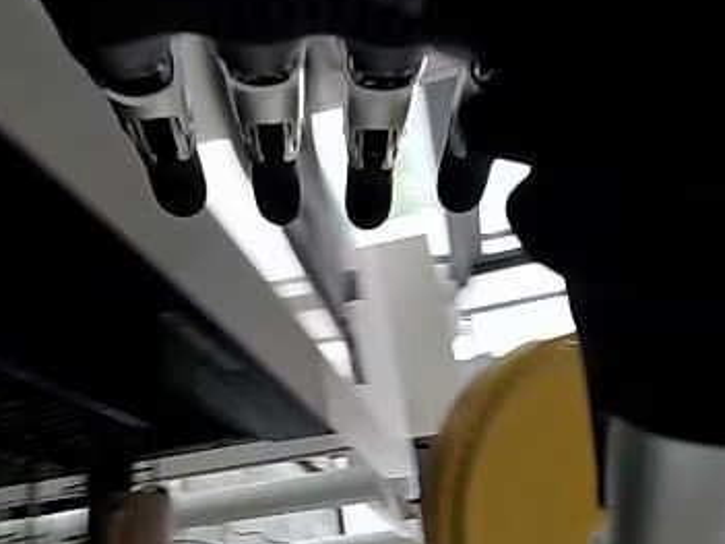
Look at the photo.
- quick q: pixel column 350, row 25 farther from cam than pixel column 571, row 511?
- Nope
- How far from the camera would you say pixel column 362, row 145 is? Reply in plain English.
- Along the camera's viewing axis, pixel column 362, row 145 is 168 mm out.
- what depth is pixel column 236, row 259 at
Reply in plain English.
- The distance from the camera to pixel column 236, row 259 comes out to 272 mm.
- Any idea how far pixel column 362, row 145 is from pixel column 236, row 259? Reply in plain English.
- Taking depth into account, pixel column 362, row 145 and pixel column 236, row 259 are 120 mm apart.
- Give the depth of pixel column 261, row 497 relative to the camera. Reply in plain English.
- Seen from the camera, pixel column 261, row 497 lies at a depth of 911 mm.
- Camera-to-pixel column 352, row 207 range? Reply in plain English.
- In camera coordinates, pixel column 352, row 207 has a depth of 187 mm.
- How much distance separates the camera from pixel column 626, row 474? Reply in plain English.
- The distance between the lens and pixel column 626, row 474 is 103 mm.
